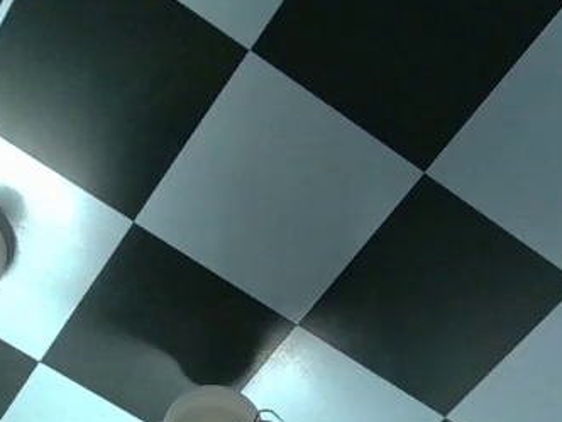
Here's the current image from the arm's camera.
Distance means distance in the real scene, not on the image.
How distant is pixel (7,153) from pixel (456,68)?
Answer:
6.7 cm
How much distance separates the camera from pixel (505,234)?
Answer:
10.6 cm
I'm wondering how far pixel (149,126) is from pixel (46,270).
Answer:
3.0 cm
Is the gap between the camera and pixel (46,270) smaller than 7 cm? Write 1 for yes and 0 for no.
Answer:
0
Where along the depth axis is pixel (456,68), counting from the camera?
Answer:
9.7 cm
